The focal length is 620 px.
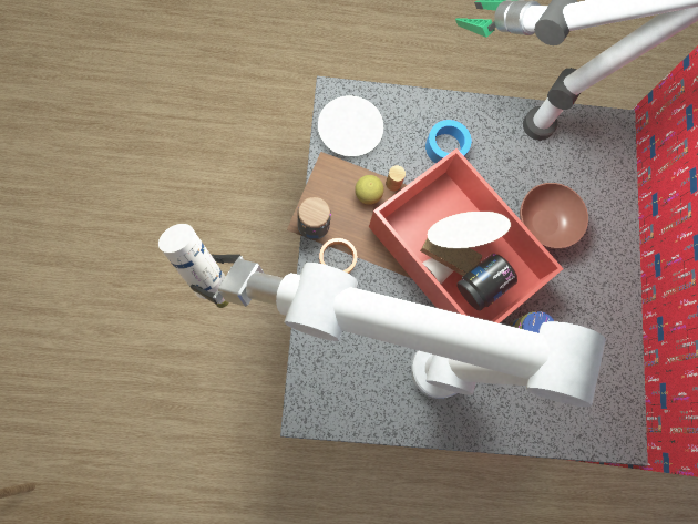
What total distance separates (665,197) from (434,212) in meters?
0.552

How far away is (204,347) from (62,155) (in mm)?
895

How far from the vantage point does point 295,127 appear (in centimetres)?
238.7

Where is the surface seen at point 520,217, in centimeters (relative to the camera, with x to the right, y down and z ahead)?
(42.2, -10.9, 153.3)

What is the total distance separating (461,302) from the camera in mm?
1520

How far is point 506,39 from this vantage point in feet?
8.379

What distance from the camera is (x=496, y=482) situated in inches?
82.71

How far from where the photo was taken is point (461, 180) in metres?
1.561

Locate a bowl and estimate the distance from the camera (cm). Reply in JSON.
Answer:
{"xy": [554, 215], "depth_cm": 159.6}

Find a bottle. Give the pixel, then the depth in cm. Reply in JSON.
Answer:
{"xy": [192, 259], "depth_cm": 115.2}

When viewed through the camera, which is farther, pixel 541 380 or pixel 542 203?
pixel 542 203

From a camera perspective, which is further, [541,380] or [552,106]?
[552,106]

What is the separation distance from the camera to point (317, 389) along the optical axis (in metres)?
1.446

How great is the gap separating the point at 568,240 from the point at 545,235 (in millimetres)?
59

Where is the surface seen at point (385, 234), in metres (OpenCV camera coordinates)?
(0.086, -0.066, 1.484)

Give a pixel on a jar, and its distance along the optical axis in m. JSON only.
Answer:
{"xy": [488, 281], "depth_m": 1.369}

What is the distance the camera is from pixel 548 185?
1559mm

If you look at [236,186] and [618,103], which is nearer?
[236,186]

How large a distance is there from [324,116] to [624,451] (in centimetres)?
110.3

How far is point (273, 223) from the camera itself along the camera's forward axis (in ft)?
7.491
